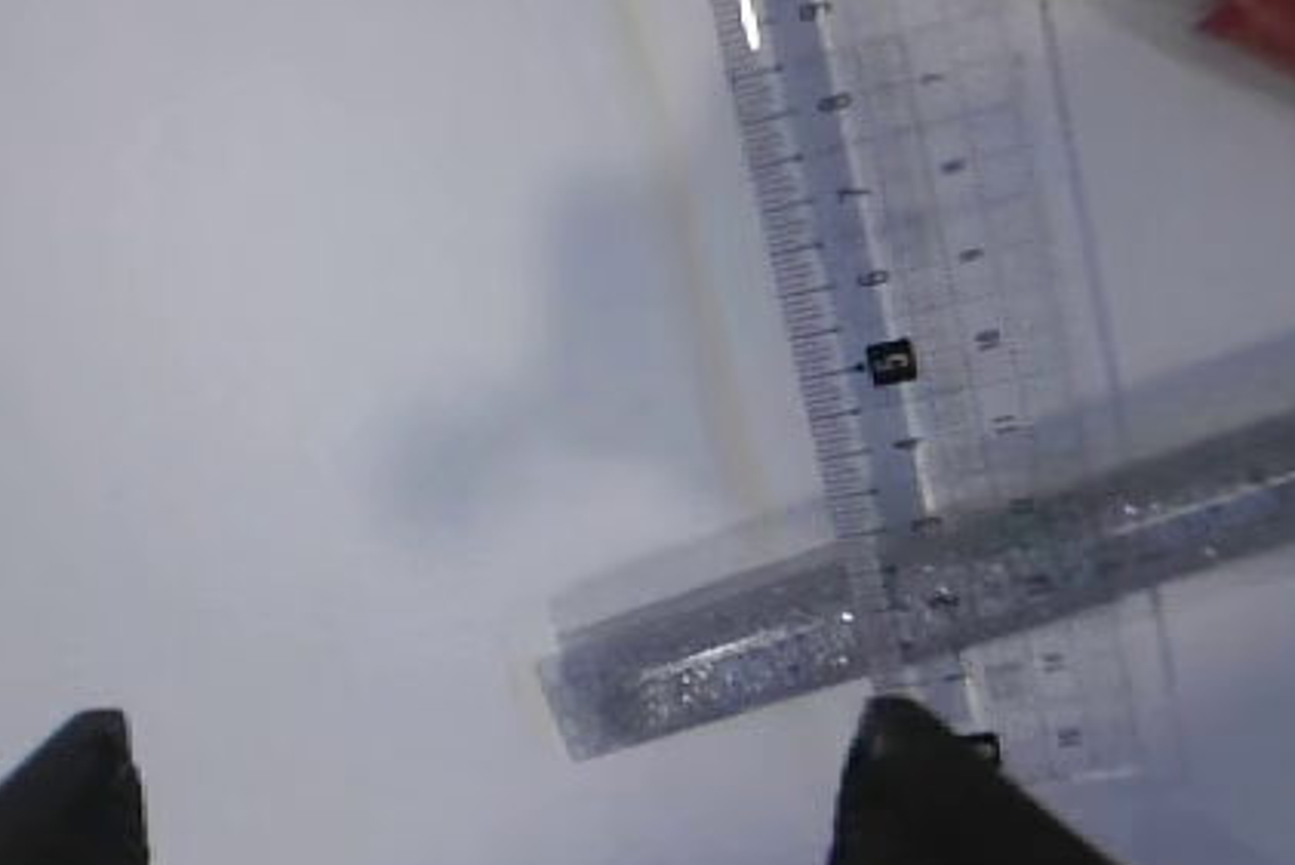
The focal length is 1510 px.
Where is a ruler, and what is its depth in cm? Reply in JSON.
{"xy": [884, 20], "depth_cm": 16.2}
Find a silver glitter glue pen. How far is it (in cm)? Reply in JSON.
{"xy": [733, 644], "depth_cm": 18.8}
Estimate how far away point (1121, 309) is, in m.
0.18
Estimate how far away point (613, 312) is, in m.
0.19
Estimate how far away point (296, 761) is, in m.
0.22
